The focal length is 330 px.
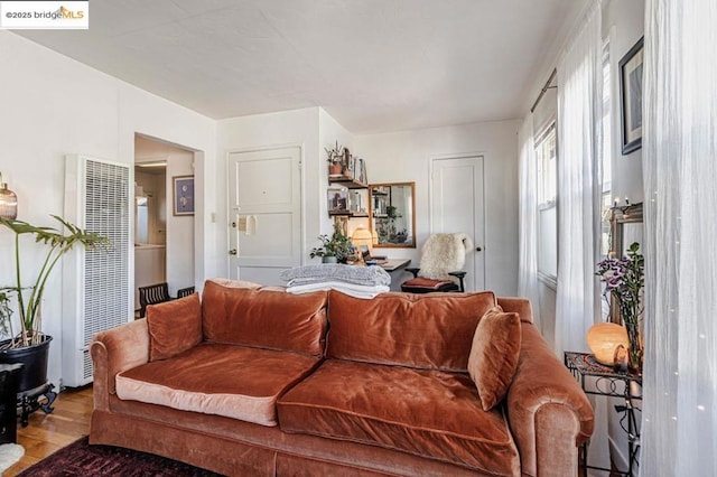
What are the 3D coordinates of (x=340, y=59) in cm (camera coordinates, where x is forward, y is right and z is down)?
(275, -15, -147)

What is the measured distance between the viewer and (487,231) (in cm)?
444

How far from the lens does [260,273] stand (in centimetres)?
404

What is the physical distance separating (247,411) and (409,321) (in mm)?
904

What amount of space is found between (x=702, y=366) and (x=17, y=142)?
12.5 feet

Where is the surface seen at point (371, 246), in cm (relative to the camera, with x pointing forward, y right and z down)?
(487, 19, 12)

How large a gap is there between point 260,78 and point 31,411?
3.00 meters

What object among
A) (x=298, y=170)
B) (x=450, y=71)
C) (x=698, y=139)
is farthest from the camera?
(x=298, y=170)

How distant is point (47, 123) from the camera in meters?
2.54

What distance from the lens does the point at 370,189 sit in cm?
491

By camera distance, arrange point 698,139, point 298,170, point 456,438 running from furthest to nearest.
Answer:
1. point 298,170
2. point 456,438
3. point 698,139

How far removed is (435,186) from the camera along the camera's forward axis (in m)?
4.64

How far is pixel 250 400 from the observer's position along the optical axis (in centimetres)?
150

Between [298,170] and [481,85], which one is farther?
[298,170]

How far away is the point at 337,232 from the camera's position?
4.14 meters

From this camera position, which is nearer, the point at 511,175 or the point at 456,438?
the point at 456,438

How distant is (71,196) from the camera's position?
103 inches

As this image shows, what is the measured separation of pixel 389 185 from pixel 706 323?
4.05 meters

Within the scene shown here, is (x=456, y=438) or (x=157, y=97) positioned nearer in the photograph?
(x=456, y=438)

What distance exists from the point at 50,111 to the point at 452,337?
10.8ft

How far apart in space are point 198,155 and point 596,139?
3938mm

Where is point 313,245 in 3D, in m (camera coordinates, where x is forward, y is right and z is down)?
(3.83, -0.52, 0.08)

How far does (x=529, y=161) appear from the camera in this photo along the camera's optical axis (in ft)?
11.5
